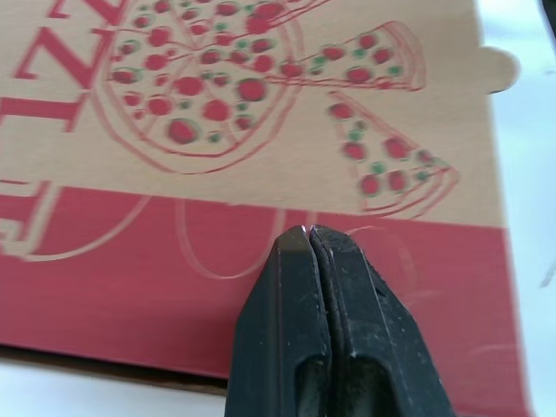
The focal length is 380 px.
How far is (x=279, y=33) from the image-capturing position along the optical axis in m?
0.142

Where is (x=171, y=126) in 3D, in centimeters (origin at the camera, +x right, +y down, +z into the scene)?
(-3.5, -2.7, 12.7)

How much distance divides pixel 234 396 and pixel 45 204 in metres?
0.093

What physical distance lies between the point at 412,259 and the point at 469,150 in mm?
41

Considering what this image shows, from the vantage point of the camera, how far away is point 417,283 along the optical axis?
0.101m

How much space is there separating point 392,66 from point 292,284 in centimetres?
9.6

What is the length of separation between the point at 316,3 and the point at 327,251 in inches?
4.37

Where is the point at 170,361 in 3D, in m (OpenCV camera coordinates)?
(-0.026, 0.037, 0.095)

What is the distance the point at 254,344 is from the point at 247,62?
10.6 cm

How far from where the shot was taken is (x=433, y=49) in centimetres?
13.5

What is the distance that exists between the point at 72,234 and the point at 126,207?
0.056ft

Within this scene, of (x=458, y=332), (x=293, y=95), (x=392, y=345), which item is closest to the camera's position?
(x=392, y=345)

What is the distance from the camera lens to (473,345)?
0.306 feet

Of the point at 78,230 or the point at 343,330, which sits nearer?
the point at 343,330

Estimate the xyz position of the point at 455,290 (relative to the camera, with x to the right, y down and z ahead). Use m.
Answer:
(0.046, 0.021, 0.100)

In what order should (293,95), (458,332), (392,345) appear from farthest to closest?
(293,95)
(458,332)
(392,345)

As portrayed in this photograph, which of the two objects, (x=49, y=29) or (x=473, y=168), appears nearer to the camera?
(x=473, y=168)

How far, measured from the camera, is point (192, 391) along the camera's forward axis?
0.103 metres

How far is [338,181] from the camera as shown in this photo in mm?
115

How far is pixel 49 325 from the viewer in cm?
10.0

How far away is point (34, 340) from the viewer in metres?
0.099

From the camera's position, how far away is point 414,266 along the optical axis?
0.339 feet

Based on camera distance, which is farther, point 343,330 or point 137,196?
point 137,196
